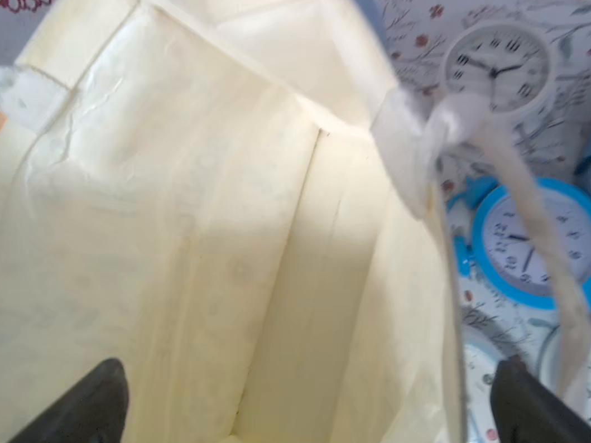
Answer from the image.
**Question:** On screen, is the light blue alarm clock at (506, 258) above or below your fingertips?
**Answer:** Above

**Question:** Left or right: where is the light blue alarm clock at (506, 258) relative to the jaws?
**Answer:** Right

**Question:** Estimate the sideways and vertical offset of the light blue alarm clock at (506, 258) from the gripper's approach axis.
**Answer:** 173 mm to the right, 125 mm down

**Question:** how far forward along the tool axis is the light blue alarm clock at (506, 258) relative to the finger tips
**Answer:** 205 mm

